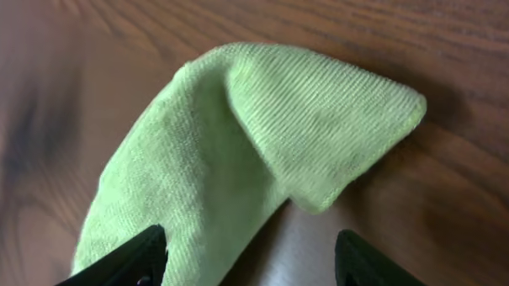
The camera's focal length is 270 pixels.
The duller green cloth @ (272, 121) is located 5.3 cm from the end effector's fingertips.
